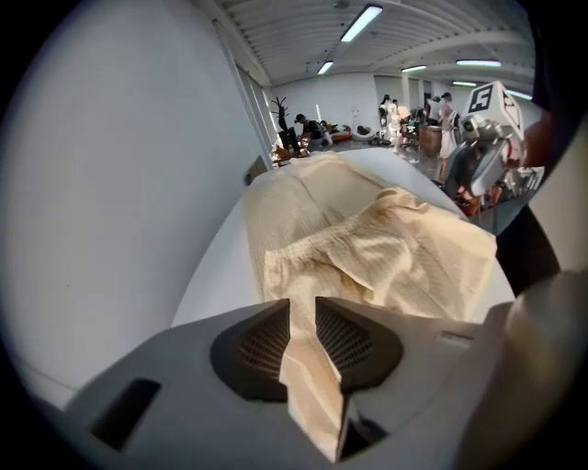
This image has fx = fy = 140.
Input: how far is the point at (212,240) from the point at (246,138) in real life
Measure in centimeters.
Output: 107.1 centimeters
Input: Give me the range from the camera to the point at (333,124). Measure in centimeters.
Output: 393.9 centimeters
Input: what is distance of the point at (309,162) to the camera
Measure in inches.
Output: 19.8 inches
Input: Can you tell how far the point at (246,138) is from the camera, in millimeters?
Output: 1005 millimeters
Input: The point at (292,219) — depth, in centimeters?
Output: 30.1 centimeters
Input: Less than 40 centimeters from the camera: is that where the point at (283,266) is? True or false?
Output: True
